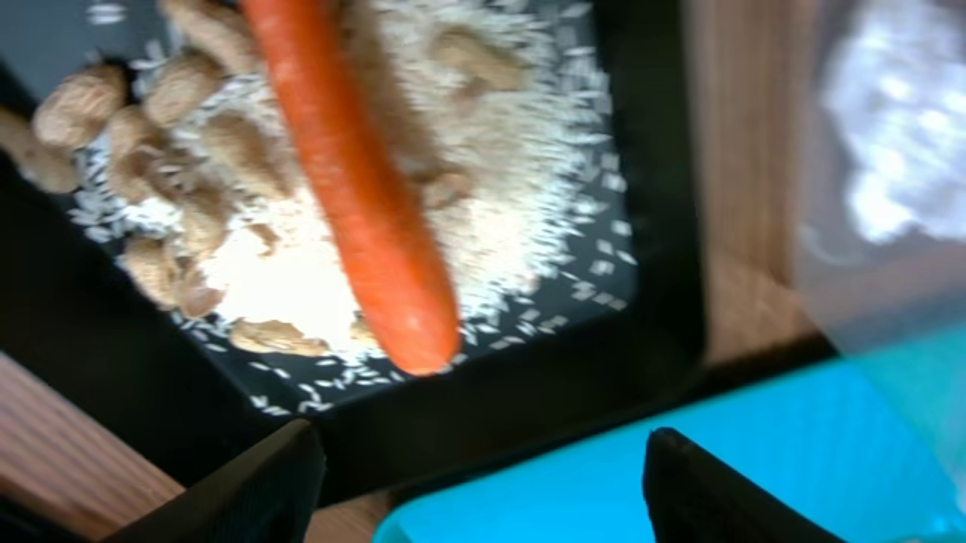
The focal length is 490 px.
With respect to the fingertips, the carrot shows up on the left side of the frame.
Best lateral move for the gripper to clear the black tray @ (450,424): right.
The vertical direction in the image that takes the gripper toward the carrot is up.
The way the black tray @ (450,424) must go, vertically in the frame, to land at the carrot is up.
